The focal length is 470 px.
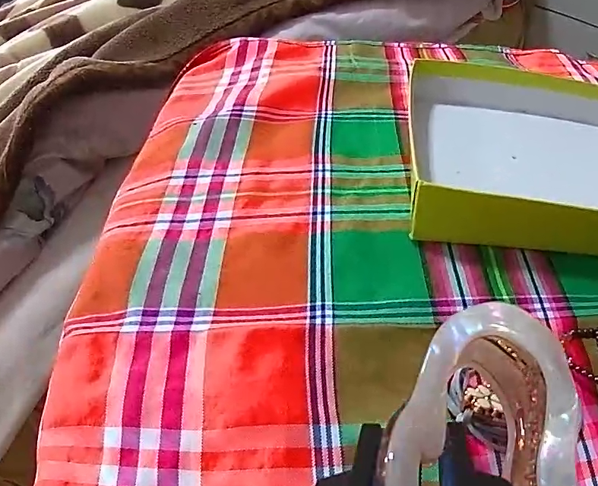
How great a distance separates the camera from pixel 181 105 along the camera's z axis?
0.341 meters

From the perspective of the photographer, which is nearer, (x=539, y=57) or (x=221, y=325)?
(x=221, y=325)

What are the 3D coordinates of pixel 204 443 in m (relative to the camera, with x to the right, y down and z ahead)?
(-0.037, 0.071, 0.159)

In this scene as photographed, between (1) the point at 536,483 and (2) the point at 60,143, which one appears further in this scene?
(2) the point at 60,143

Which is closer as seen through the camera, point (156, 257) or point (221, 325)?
point (221, 325)

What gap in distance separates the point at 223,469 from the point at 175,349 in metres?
0.056

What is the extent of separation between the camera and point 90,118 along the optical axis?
0.425 metres

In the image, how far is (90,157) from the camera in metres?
0.443

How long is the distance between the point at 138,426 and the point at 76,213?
0.335 meters

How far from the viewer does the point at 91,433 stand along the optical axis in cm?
16.5

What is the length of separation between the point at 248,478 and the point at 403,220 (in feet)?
0.475

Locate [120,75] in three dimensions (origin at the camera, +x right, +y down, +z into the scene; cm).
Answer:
(-18.3, -16.8, 42.2)

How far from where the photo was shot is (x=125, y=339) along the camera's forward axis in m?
0.193

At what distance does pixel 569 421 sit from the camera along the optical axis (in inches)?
3.54

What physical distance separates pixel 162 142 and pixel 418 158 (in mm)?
167

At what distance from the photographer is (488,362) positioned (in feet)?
0.353

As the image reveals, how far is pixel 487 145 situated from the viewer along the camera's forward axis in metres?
0.273

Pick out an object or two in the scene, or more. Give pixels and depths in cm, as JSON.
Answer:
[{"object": "pearly wavy dish", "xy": [558, 402], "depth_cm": 9.3}, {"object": "brown blanket", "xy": [76, 45], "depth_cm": 52.9}]
